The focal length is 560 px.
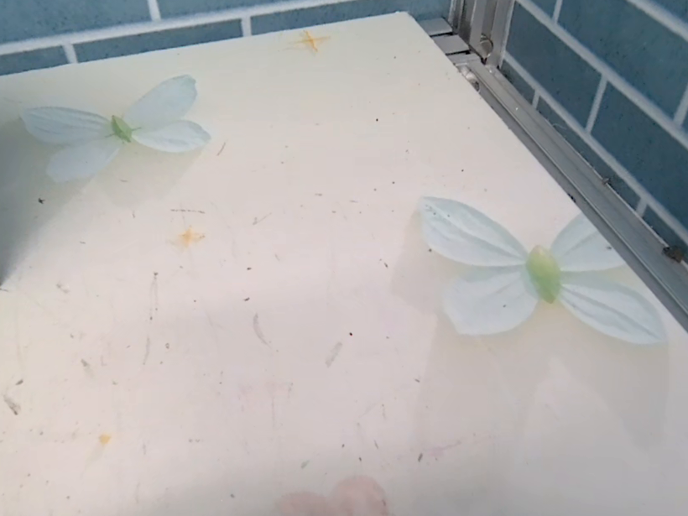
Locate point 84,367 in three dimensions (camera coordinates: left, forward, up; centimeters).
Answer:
(10.0, 21.0, -4.0)

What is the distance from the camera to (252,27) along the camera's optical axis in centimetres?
42.5

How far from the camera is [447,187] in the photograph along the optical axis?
11.41 inches

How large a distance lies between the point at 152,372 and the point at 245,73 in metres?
0.215

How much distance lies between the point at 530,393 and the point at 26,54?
1.222 feet

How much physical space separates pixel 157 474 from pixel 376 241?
0.134 m

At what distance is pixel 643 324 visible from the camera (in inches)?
9.06

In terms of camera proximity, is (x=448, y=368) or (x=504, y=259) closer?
(x=448, y=368)

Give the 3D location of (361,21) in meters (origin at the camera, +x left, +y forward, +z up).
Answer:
(-0.011, 0.420, 0.152)

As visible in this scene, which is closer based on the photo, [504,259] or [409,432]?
[409,432]

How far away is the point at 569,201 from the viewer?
284 mm

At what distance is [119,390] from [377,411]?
0.314 feet

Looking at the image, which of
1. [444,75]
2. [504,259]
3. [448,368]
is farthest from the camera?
[444,75]

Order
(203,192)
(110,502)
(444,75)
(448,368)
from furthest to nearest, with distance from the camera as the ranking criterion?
(444,75) → (203,192) → (448,368) → (110,502)

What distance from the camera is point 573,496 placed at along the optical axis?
17.9 centimetres

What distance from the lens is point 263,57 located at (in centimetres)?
38.2

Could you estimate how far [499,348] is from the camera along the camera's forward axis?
22.1cm

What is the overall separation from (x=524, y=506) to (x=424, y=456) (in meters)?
0.034

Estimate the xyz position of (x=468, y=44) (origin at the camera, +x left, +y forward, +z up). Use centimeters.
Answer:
(-8.9, 43.7, 14.1)

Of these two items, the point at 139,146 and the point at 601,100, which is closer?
the point at 139,146

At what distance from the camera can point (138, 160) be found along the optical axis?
0.301m

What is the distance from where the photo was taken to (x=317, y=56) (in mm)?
382

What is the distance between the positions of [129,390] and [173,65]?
23.4 centimetres
